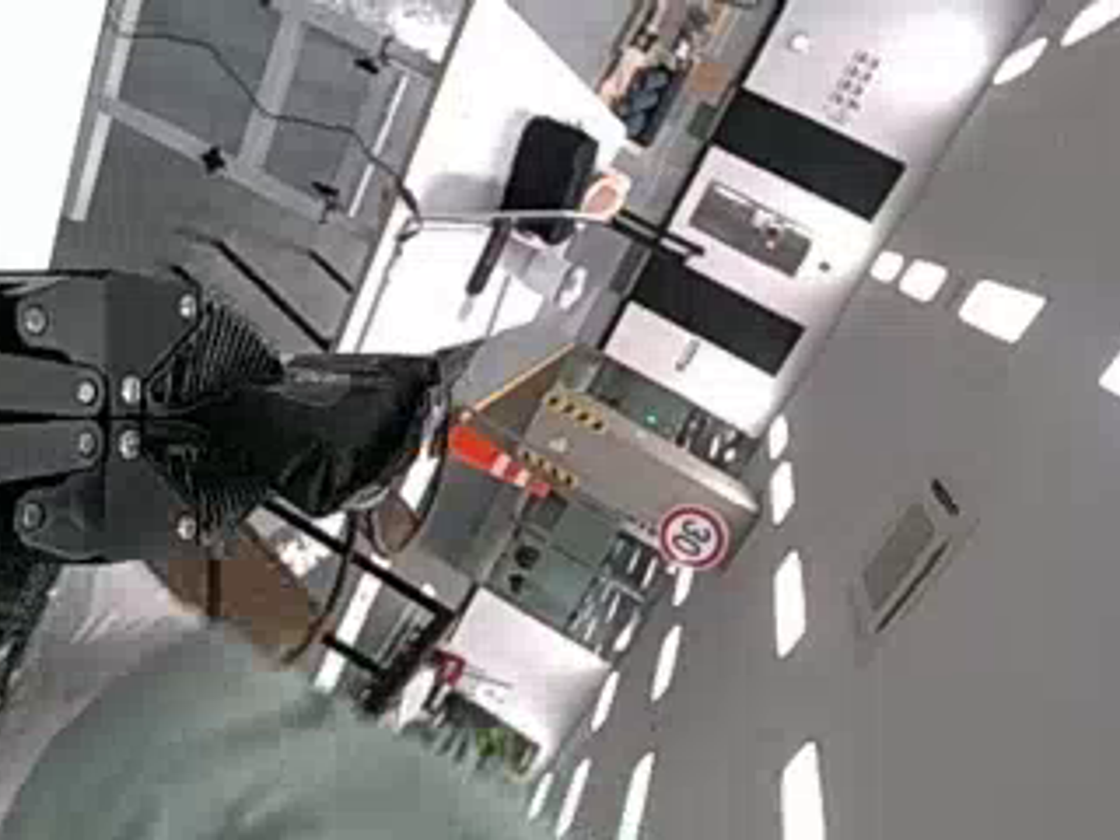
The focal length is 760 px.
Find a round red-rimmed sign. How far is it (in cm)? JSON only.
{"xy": [694, 533], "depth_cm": 490.4}
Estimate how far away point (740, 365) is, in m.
9.457
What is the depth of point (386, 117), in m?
2.190
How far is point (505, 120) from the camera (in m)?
1.270
